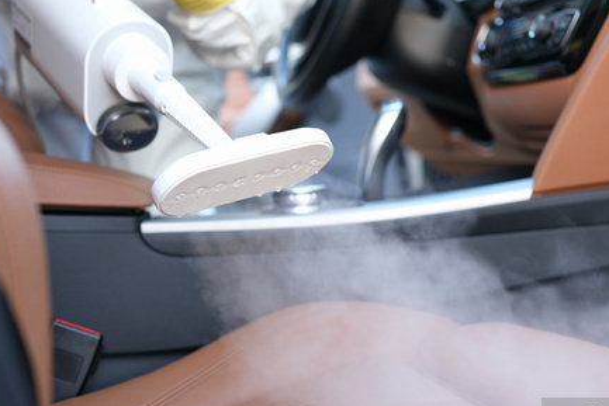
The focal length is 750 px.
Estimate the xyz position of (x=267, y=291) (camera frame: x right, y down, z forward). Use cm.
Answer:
(-5, 12, 99)

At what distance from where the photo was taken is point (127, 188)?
0.94 m

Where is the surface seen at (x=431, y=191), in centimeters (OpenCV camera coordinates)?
(25, -2, 147)

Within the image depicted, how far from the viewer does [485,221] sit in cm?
102

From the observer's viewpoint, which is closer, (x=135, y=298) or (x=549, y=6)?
(x=135, y=298)

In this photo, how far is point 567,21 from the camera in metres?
1.07

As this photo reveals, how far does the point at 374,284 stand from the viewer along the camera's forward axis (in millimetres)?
999

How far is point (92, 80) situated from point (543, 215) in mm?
609

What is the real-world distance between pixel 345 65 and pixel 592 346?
83cm

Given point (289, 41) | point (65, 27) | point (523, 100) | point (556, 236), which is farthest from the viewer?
point (289, 41)

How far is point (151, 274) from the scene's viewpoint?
96cm

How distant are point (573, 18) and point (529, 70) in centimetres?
14

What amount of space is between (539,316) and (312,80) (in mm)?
617

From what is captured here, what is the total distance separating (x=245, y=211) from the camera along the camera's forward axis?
107 centimetres

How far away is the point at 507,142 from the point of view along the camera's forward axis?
1.46 metres

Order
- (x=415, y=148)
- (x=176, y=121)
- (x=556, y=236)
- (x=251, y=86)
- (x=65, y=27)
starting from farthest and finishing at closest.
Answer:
(x=251, y=86) > (x=415, y=148) > (x=556, y=236) > (x=65, y=27) > (x=176, y=121)

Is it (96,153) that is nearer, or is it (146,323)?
(146,323)

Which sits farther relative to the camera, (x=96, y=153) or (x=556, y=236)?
(x=96, y=153)

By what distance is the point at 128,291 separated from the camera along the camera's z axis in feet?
3.12

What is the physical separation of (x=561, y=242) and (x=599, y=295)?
0.10 metres

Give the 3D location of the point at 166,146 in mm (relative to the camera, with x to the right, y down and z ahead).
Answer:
(-234, -95, 1286)

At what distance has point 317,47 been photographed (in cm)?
139

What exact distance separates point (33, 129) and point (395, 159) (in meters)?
1.18
